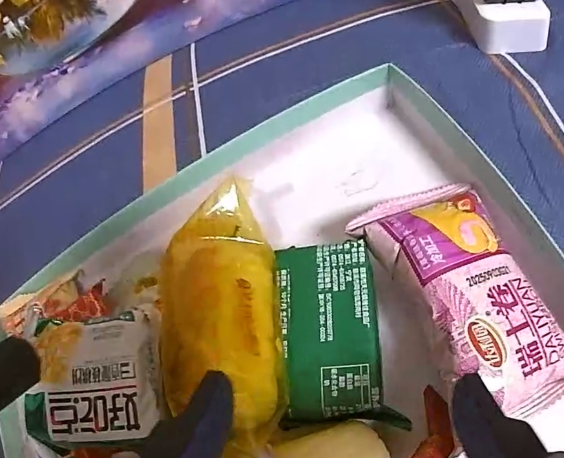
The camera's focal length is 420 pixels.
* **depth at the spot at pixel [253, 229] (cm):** 16.8
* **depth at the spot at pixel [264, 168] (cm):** 23.4
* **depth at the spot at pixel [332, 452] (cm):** 13.4
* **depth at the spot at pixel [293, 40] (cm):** 29.1
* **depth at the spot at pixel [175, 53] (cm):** 33.6
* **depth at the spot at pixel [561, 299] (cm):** 14.3
